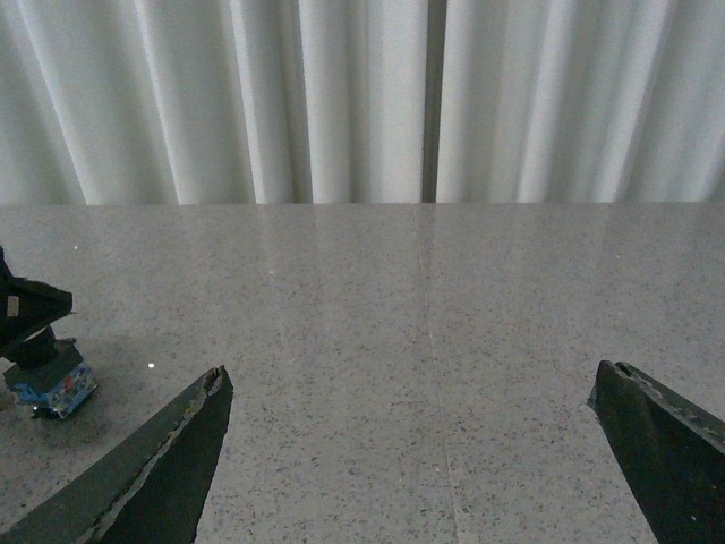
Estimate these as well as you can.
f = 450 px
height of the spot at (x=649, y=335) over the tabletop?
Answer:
0 mm
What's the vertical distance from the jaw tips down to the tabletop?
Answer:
154 mm
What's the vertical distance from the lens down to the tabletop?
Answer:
223 mm
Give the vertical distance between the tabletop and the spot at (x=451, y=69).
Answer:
173 mm
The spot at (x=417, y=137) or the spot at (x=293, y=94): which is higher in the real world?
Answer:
the spot at (x=293, y=94)
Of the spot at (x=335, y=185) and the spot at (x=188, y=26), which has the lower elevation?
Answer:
the spot at (x=335, y=185)
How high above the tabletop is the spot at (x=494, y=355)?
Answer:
0 mm
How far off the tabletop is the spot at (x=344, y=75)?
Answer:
167 mm
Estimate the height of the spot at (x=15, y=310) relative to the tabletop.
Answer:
86 mm
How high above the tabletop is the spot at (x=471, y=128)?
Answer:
99 mm
